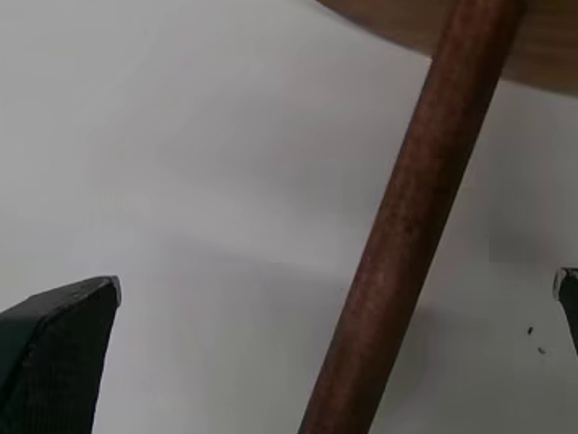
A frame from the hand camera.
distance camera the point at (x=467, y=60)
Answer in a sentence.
I'd estimate 11.1 centimetres.
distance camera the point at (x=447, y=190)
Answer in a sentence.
I'd estimate 10.1 centimetres.
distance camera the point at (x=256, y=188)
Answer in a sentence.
I'd estimate 15.6 centimetres.
